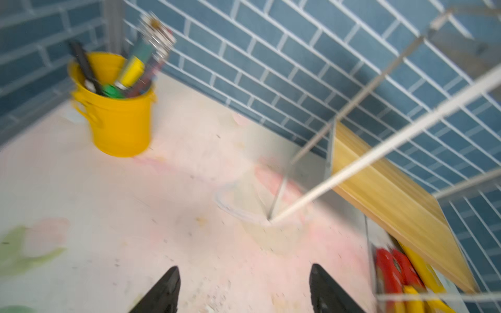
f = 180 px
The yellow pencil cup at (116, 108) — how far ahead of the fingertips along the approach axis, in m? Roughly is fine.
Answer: 0.18 m.
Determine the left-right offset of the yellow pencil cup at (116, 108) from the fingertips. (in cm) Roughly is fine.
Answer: Left: 17 cm.
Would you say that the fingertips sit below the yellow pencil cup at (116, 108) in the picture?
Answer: Yes.
